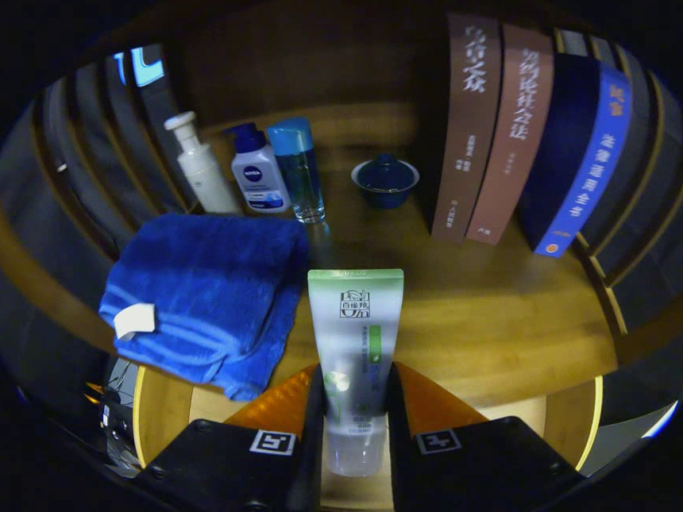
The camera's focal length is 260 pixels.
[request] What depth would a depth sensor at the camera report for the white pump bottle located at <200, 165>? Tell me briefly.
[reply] 23.7cm, roughly.
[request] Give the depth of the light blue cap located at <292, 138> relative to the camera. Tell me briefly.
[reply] Approximately 20.4cm.
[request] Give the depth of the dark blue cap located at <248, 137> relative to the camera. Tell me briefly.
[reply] Around 23.5cm.
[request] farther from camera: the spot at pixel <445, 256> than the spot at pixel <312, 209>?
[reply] no
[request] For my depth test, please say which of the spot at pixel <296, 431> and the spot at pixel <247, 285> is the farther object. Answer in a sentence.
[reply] The spot at pixel <247, 285> is the more distant one.
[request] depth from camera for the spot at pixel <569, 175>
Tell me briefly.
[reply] 15.1cm or so.
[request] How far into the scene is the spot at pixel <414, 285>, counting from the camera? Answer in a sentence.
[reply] Its depth is about 22.8cm.
